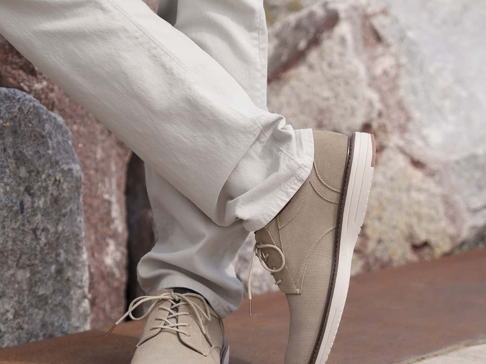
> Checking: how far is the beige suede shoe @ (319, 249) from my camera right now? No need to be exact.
Approximately 153 centimetres.
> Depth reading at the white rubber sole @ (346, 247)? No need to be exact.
Approximately 153 centimetres.
